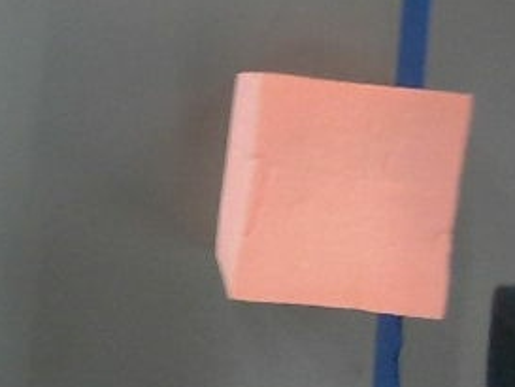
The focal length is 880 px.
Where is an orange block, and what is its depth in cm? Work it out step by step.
Pixel: (338, 210)
Edges: (329, 305), (353, 83)
Apparent span = √((353 − 329)² + (305 − 83)²) = 223 px
Actual span ≈ 6.2 cm
Distance from the camera = focal length × actual span / apparent span = 880 × 6.2 / 223 = 24.5 cm
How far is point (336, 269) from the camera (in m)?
0.245
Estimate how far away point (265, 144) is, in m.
0.243
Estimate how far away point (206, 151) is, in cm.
29.9
